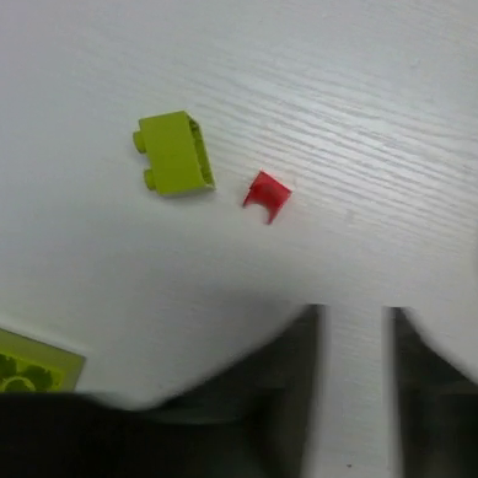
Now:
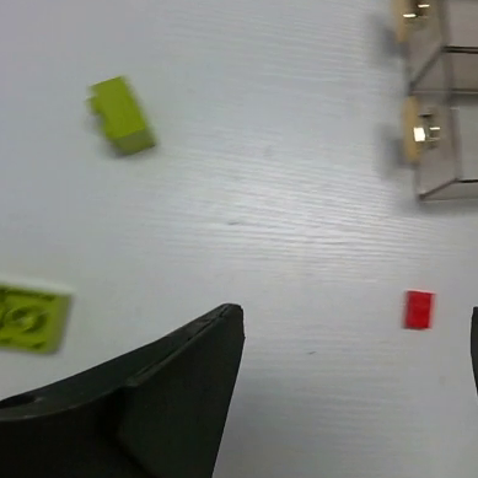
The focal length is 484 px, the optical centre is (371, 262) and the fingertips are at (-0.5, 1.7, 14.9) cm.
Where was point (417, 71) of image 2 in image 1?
out of view
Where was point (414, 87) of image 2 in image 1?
out of view
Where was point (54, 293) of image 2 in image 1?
[67, 349]
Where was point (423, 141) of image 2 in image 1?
out of view
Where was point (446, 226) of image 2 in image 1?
out of view
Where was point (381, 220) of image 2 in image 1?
[467, 328]
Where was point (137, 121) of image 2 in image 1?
[195, 172]
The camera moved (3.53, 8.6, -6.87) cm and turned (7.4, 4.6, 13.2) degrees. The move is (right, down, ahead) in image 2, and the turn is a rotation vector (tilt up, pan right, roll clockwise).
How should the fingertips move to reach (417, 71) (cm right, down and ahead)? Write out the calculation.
Match in image 1: out of view, so can't triangulate
Estimated depth ~ 31.7 cm
Right of the camera = (x - centre x) * depth / focal length = (417 - 371) * 31.7 / 484 = 3.0 cm
Down from the camera = (y - centre y) * depth / focal length = (71 - 262) * 31.7 / 484 = -12.5 cm
Offset = (right, down, depth) - fingertips = (3.0, -12.5, 31.7) - (-0.5, 1.7, 14.9) = (3.5, -14.2, 16.8) cm
Would closing now pinch that exact spot? no
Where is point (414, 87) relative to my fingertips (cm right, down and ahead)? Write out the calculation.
Match in image 1: out of view, so can't triangulate
Estimated depth ~ 32.4 cm
Right of the camera = (x - centre x) * depth / focal length = (414 - 371) * 32.4 / 484 = 2.9 cm
Down from the camera = (y - centre y) * depth / focal length = (87 - 262) * 32.4 / 484 = -11.7 cm
Offset = (right, down, depth) - fingertips = (2.9, -11.7, 32.4) - (-0.5, 1.7, 14.9) = (3.4, -13.4, 17.5) cm
Would closing now pinch that exact spot? no
